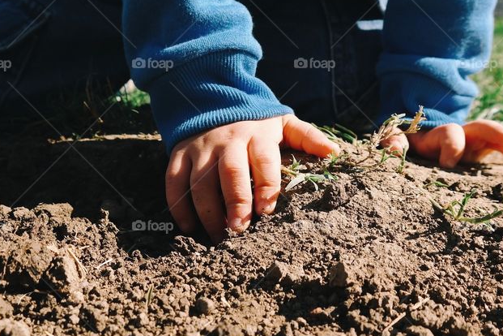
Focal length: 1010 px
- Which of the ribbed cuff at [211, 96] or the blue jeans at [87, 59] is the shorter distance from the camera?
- The ribbed cuff
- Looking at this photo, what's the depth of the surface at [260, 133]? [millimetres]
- 571 millimetres
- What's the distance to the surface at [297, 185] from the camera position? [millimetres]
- 569 millimetres
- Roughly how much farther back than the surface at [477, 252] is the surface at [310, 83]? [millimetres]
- 255 millimetres
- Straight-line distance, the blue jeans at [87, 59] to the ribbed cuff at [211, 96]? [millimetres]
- 263 millimetres
